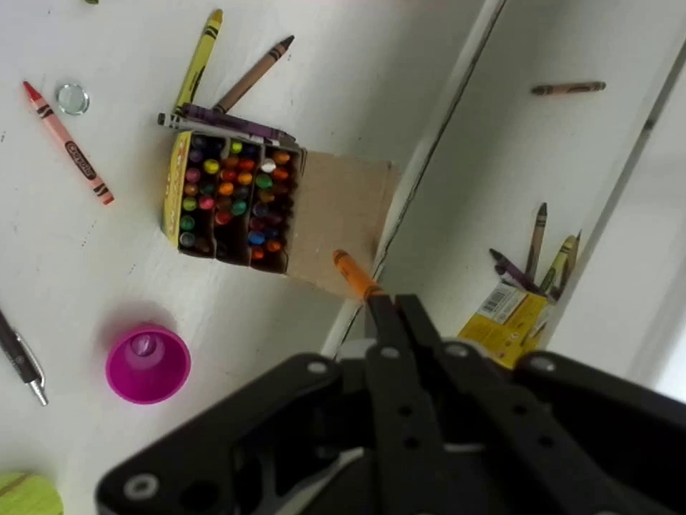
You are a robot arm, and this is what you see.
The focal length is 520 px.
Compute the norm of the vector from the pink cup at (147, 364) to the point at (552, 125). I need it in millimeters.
428
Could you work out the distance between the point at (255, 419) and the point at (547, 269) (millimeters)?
518
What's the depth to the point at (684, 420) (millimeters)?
106
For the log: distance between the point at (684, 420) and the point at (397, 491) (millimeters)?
64
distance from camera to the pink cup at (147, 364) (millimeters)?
396
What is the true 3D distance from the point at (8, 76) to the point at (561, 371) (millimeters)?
357
